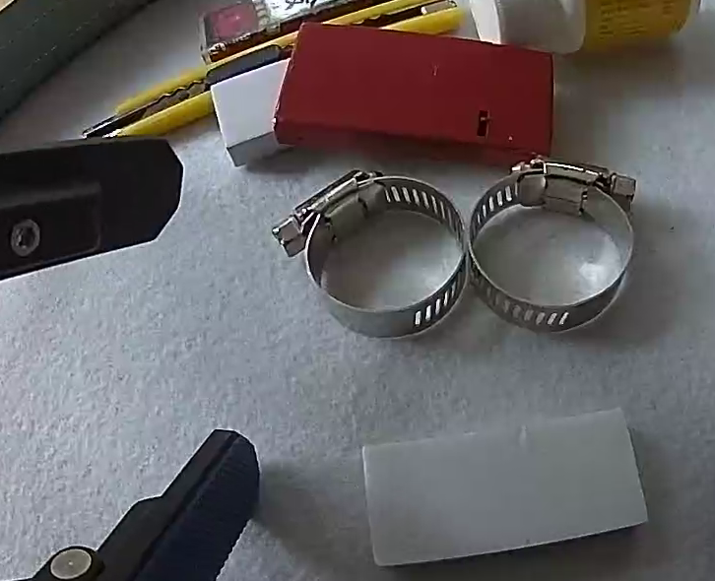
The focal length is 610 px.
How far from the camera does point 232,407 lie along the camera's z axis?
13.0 centimetres

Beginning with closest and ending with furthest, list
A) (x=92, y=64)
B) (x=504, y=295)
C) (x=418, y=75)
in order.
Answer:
1. (x=504, y=295)
2. (x=418, y=75)
3. (x=92, y=64)

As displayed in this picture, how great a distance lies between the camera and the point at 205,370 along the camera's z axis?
13.6cm

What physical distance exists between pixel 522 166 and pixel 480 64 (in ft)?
0.10

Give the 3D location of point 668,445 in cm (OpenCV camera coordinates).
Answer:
(6.1, 3.2, 10.8)

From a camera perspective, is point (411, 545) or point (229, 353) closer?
point (411, 545)

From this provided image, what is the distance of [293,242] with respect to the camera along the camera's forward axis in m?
0.14

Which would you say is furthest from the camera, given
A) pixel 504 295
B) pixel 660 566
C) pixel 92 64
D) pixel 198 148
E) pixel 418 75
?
pixel 92 64

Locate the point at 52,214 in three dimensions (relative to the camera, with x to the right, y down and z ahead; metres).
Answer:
(-0.045, -0.010, 0.080)

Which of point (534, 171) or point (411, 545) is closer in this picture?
point (411, 545)

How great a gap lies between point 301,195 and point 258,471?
0.07 metres

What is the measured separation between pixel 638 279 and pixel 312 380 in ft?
0.25

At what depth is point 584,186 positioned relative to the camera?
12.9cm

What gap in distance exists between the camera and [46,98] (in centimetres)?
19.9

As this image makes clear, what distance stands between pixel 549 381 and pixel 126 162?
9.1 cm

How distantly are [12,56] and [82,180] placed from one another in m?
0.15

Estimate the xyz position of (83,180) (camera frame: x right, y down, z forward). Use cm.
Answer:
(-4.4, -1.6, 8.7)

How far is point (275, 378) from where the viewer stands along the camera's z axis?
132 millimetres

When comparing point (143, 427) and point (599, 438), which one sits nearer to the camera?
point (599, 438)

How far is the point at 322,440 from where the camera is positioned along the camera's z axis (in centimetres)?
12.3

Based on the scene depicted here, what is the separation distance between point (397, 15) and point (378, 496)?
0.14 m

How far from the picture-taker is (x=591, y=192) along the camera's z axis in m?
0.13

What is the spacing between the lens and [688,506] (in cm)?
10.1
